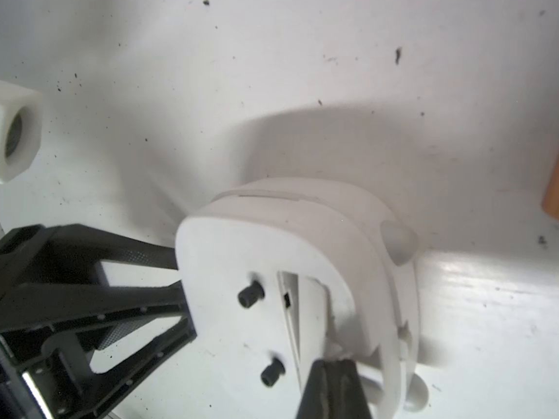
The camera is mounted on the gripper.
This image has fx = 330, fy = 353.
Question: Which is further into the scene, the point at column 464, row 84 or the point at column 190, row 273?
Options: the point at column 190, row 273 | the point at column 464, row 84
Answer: the point at column 190, row 273

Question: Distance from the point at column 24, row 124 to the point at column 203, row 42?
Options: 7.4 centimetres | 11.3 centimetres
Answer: 7.4 centimetres

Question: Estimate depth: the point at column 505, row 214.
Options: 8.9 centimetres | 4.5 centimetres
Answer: 8.9 centimetres

